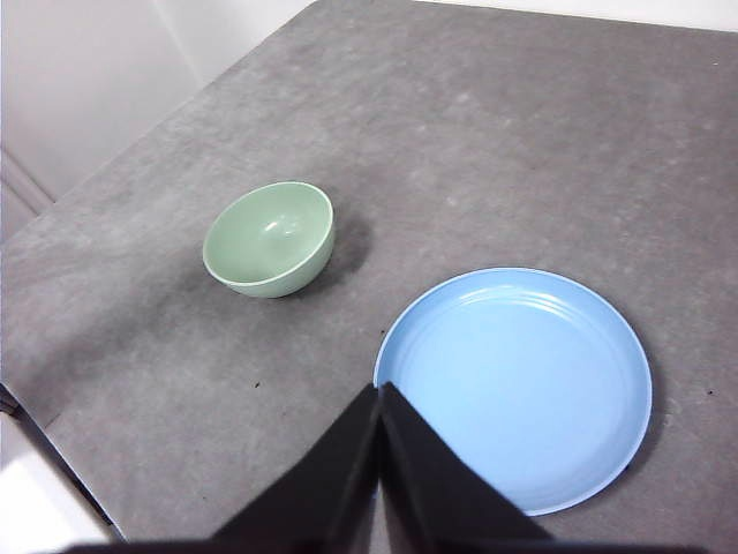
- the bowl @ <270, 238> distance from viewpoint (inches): 23.5
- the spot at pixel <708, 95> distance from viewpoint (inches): 22.1
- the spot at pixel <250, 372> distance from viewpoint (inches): 19.1
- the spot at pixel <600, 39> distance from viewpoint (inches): 26.5
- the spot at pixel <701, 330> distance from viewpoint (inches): 15.9
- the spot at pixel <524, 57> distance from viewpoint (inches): 27.3
